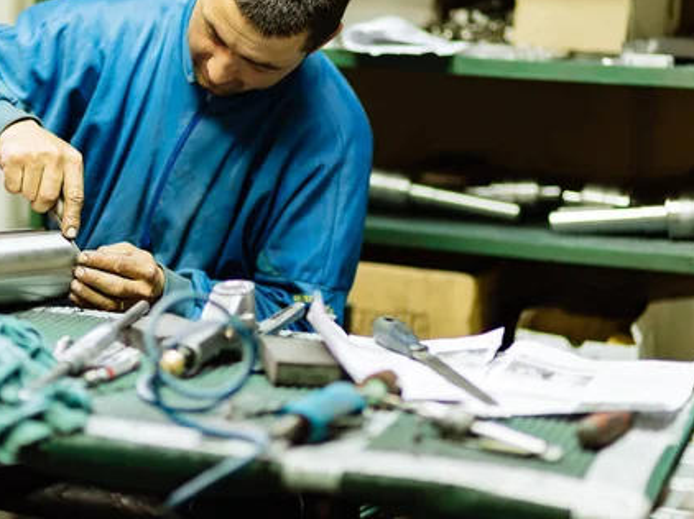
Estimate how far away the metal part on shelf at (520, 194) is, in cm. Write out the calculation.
Endpoints: (466, 191), (562, 191)
Real size: about 21.2 cm
Size in the image = 562 - 466 = 96 px
Focal length: about 1290 px
Depth = focal length * real size / size in the image = 1290 * 21.2 / 96 = 284.9 cm
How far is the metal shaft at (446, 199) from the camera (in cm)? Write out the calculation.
Endpoints: (369, 185), (521, 212)
Real size: about 33.6 cm
Size in the image = sqrt((521 - 369)^2 + (212 - 185)^2) = 154 px
Depth = focal length * real size / size in the image = 1290 * 33.6 / 154 = 281.5 cm
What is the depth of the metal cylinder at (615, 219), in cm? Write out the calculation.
Endpoints: (548, 219), (667, 219)
Real size: about 24.6 cm
Size in the image = 667 - 548 = 119 px
Depth = focal length * real size / size in the image = 1290 * 24.6 / 119 = 266.7 cm
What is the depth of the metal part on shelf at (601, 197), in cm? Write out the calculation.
Endpoints: (562, 194), (630, 197)
Real size: about 14.6 cm
Size in the image = sqrt((630 - 562)^2 + (197 - 194)^2) = 68 px
Depth = focal length * real size / size in the image = 1290 * 14.6 / 68 = 277.0 cm
